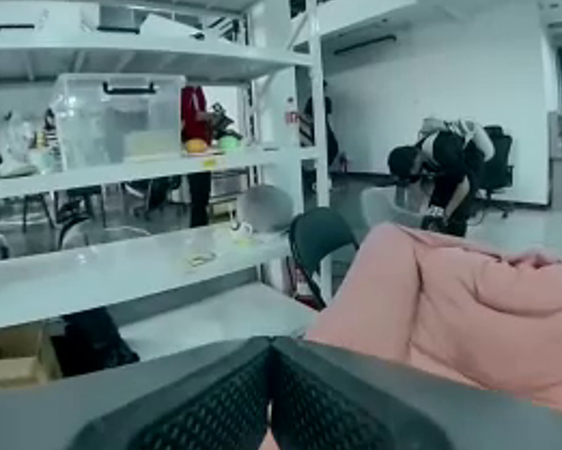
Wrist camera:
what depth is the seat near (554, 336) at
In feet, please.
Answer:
1.4 feet
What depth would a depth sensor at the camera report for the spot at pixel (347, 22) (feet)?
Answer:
12.7 feet
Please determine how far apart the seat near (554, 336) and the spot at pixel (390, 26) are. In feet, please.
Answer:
17.3 feet
